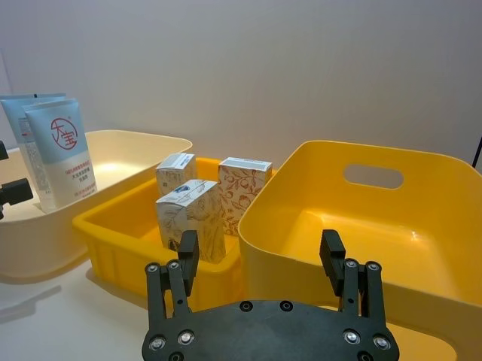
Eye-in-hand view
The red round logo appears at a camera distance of 35 centimeters.
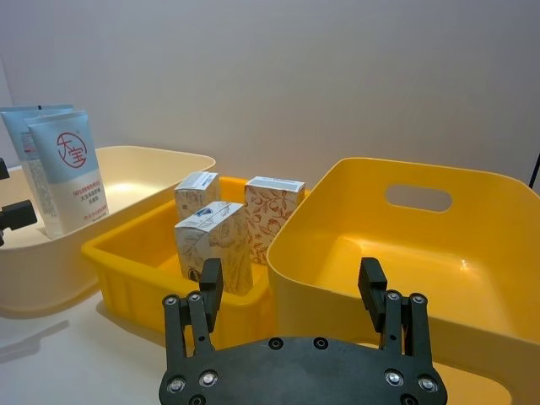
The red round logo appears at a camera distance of 35 centimeters.
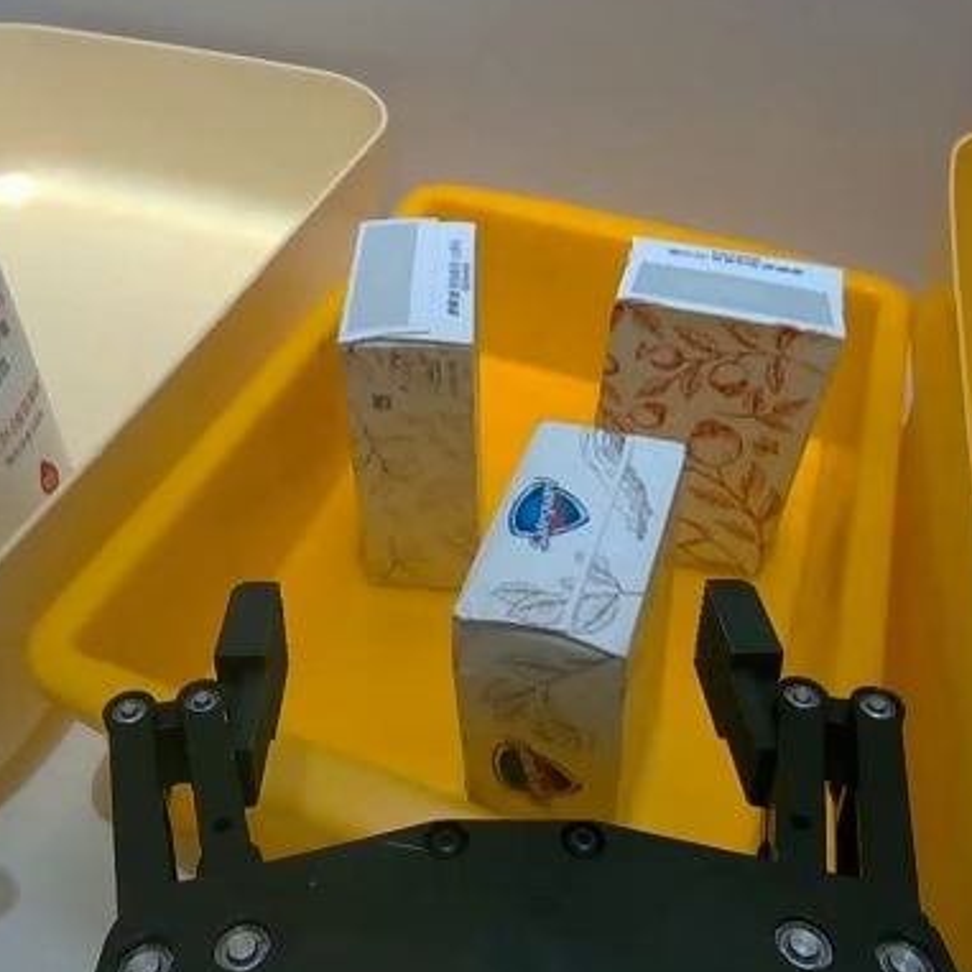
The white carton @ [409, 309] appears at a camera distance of 26 centimeters.
